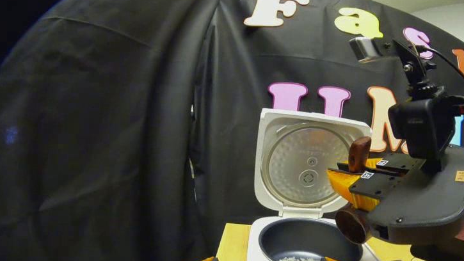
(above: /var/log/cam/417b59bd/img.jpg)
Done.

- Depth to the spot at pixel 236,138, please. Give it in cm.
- It's about 73.4 centimetres away.
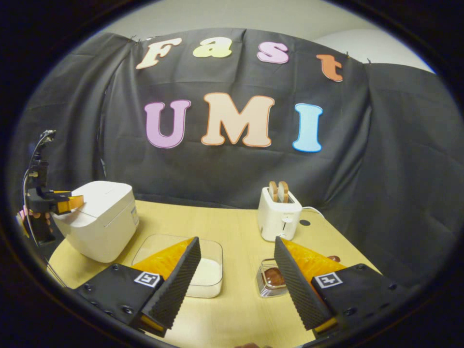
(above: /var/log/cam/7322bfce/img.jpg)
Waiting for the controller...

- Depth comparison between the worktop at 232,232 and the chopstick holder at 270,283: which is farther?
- The worktop sits farther back.
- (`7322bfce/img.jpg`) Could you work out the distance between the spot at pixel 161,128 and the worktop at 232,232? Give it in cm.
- Around 69.0 centimetres, point to point.
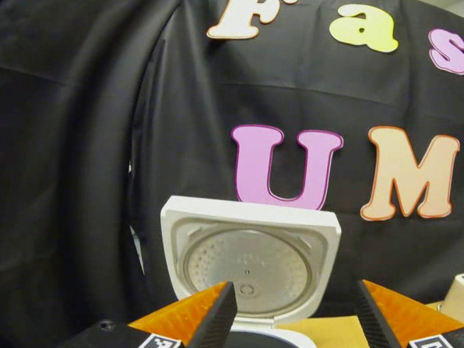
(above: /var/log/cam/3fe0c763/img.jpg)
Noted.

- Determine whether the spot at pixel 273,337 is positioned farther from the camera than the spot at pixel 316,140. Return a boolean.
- False
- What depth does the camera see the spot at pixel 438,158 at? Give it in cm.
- 54.2 centimetres.
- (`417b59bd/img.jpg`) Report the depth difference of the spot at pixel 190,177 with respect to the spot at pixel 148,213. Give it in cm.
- 19.1 centimetres behind.
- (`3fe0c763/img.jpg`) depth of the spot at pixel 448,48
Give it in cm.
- 48.8 centimetres.
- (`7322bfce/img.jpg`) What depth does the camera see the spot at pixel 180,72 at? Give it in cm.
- Looks like 64.4 centimetres.
